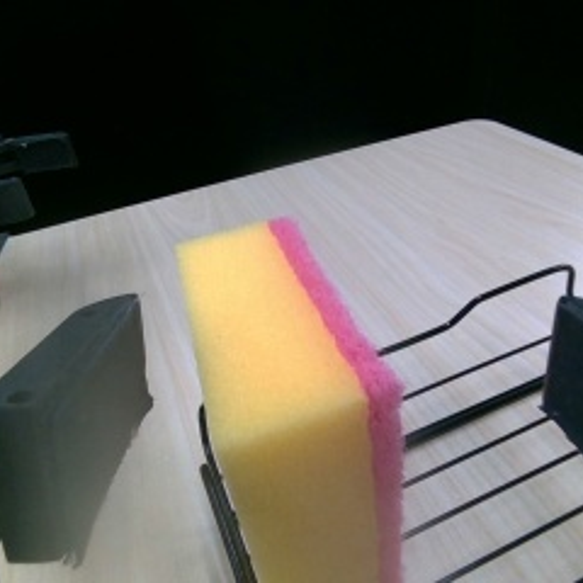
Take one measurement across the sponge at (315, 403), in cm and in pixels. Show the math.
Real span ~ 3.1 cm
Edge pixels: (206, 423), (403, 388)
Apparent span = sqrt((403 - 206)**2 + (423 - 388)**2) = 200 px
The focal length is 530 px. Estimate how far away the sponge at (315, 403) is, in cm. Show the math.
Distance = focal length * real span / apparent span = 530 * 3.1 / 200 = 8.2 cm
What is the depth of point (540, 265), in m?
0.346
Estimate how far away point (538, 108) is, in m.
1.027
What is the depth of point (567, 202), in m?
0.407
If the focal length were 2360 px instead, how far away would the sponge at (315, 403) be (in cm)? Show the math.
Distance = focal length * real span / apparent span = 2360 * 3.1 / 200 = 36.6 cm
